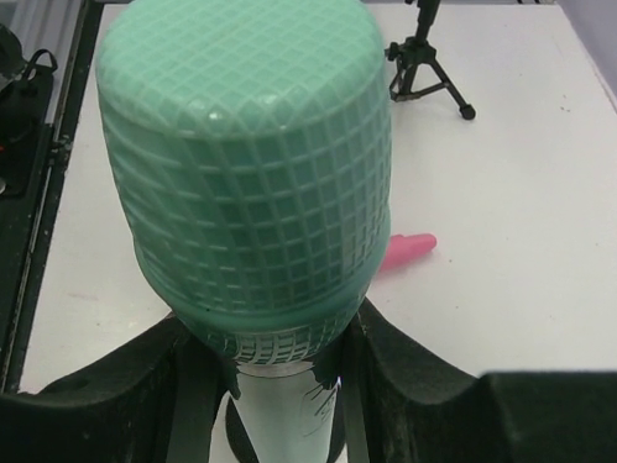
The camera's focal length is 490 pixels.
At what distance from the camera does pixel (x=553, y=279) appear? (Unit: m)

about 0.523 m

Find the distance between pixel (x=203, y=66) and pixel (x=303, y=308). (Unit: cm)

about 4.4 cm

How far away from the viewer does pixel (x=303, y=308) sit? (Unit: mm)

about 87 mm

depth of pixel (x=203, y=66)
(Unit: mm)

about 67 mm

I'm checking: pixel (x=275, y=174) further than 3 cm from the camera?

yes

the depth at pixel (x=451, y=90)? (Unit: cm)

about 60.4 cm

